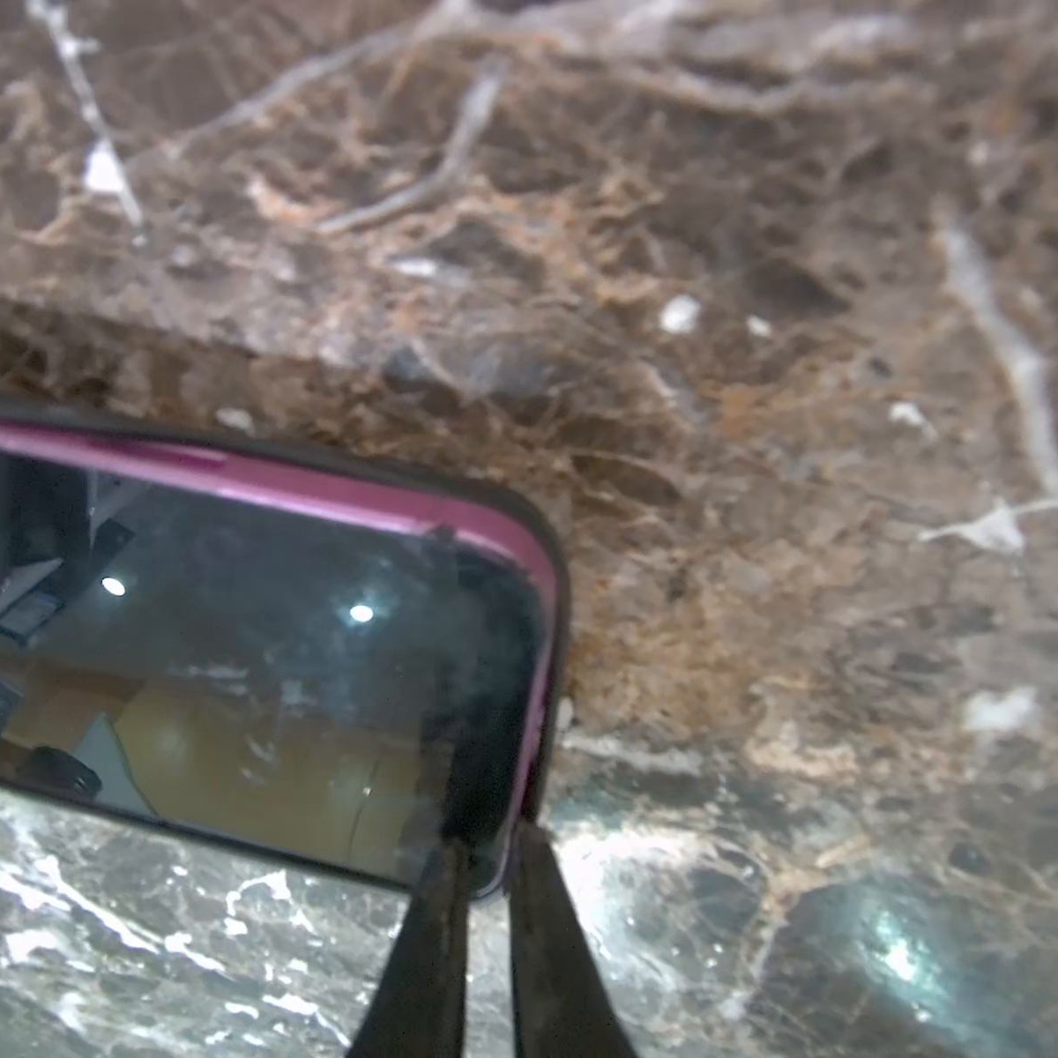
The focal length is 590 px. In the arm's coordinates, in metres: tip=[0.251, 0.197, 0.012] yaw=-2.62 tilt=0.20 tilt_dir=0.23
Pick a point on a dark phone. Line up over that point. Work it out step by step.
Dark phone: at (70, 619)
Where the gripper would land: (484, 860)
Gap right in the picture ≈ -0.062 m
Gap up in the picture ≈ 0.037 m
Picture right, in the arm's axes = (cos(yaw), sin(yaw)) = (cos(-2.62), sin(-2.62)) = (-0.867, -0.498)
Picture up, in the arm's axes = (-sin(yaw), cos(yaw)) = (0.498, -0.867)
Move = gap right · picture right + gap up · picture up = -0.062 · (-0.867, -0.498) + 0.037 · (0.498, -0.867) = (0.072, -0.001) m
New position = tip + move = (0.251, 0.197) + (0.072, -0.001) = (0.323, 0.196) m
Distance to move = √(0.072² + (-0.001)²) = 0.072 m
Lined up to begin with (within 0.02 m)? 0.072 ≥ 0.02, so no
